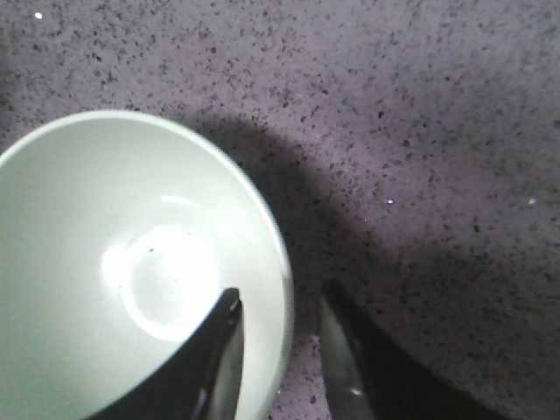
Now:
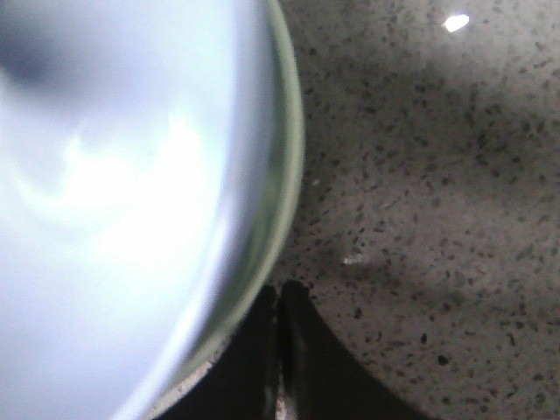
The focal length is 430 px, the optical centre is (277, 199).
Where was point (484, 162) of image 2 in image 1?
[405, 304]
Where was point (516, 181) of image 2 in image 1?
[426, 321]
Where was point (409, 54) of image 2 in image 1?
[359, 220]
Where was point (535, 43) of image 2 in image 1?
[444, 226]
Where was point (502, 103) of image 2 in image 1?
[420, 265]
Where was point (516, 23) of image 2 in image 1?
[432, 210]
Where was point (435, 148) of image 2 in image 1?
[373, 290]
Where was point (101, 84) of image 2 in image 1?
[128, 219]
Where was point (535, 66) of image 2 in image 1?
[442, 242]
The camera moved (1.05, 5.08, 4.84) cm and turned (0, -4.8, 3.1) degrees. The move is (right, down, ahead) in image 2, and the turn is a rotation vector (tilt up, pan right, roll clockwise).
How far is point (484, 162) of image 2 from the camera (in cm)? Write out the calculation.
Match in image 1: (405, 304)
Lens distortion: small
Without the rotation = (405, 304) rotated by (0, 4.8, -3.1) degrees = (451, 299)
Disparity in y = 299 − 162 = 137 px
Pixels from centre = 299 − 199 = 100 px
Depth = (focal length × move down − pixels from centre × move ahead) ÷ disparity = (430 × 5.08 − 100 × 4.84) ÷ 137 = (2184.4 − 484) ÷ 137 = 1700.4 ÷ 137 = 12.4 cm
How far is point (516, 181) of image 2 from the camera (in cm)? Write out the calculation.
Match in image 1: (426, 321)
Lens distortion: small
Without the rotation = (426, 321) rotated by (0, 4.8, -3.1) degrees = (474, 316)
Disparity in y = 316 − 181 = 135 px
Pixels from centre = 316 − 199 = 117 px
Depth = (focal length × move down − pixels from centre × move ahead) ÷ disparity = (430 × 5.08 − 117 × 4.84) ÷ 135 = (2184.4 − 566.28) ÷ 135 = 1618.12 ÷ 135 = 12.0 cm
